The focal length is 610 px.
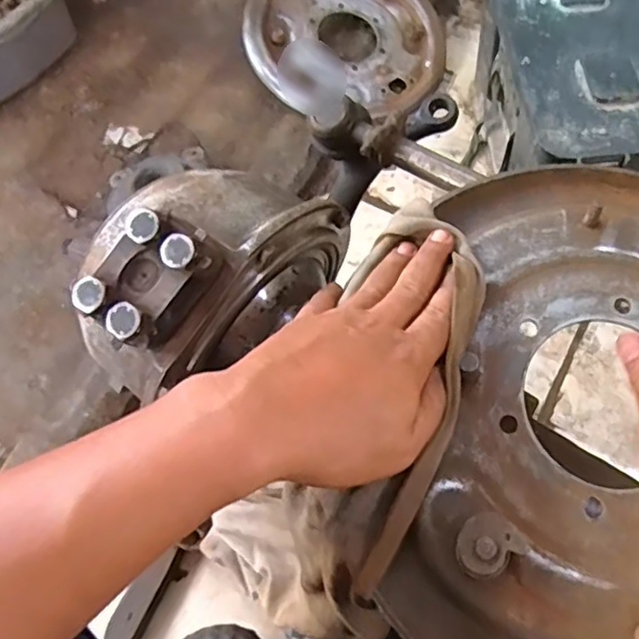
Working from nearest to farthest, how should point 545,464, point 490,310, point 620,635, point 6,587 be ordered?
1. point 6,587
2. point 620,635
3. point 545,464
4. point 490,310

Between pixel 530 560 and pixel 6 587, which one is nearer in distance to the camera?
pixel 6 587

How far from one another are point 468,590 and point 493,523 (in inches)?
1.40

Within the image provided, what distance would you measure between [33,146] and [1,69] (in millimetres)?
111

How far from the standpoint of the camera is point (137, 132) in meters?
0.907

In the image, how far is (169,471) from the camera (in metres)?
0.242

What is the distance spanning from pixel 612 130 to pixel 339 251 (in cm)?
32.3

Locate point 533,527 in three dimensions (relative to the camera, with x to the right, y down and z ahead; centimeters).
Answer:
(10.8, 10.2, 30.0)

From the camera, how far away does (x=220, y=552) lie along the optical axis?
1.997 feet

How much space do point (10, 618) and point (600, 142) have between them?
56.7 centimetres

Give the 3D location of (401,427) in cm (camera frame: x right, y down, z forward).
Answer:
(3.9, 4.8, 27.9)

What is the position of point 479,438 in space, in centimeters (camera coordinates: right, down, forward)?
(8.5, 6.2, 31.9)

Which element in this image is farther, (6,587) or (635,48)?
(635,48)

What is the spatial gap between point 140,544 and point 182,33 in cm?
91.3

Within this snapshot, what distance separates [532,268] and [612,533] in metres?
0.147

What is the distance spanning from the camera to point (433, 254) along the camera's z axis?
343mm

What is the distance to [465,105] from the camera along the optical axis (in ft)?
2.839

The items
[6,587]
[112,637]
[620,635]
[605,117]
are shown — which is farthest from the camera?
[112,637]

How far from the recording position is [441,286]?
1.106ft

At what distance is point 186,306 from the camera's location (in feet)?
1.171

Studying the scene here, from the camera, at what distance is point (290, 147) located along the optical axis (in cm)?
84.5

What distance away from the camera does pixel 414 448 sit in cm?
28.7

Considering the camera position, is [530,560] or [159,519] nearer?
[159,519]
